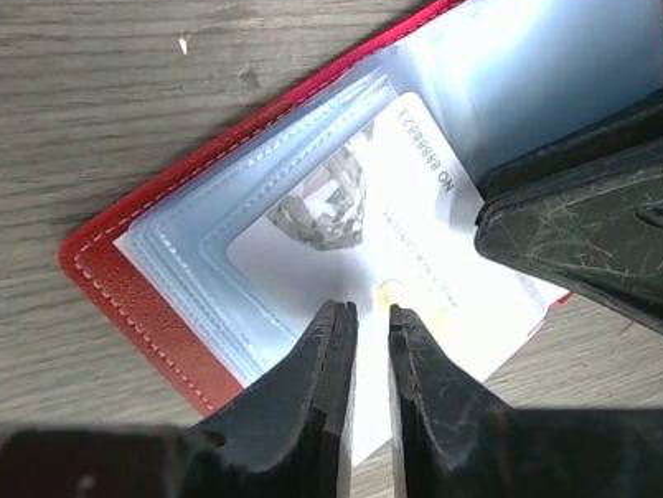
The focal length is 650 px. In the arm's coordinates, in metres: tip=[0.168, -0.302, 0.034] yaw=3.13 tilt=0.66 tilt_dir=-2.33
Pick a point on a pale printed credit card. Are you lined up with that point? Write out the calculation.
Pale printed credit card: at (373, 231)
Spot straight below the gripper: (348, 301)
Error right in the picture ≈ 0.007 m
Error up in the picture ≈ 0.017 m
Picture right, in the arm's axes = (cos(yaw), sin(yaw)) = (cos(3.13), sin(3.13)) = (-1.000, 0.012)
Picture up, in the arm's axes = (-sin(yaw), cos(yaw)) = (-0.012, -1.000)
Move = error right × picture right + error up × picture up = 0.007 × (-1.000, 0.012) + 0.017 × (-0.012, -1.000) = (-0.007, -0.017) m
Target = tip + move = (0.168, -0.302) + (-0.007, -0.017) = (0.161, -0.319) m
Distance to move = √((-0.007)² + (-0.017)²) = 0.018 m
Lined up (within 0.02 m)? 0.018 < 0.02, so yes
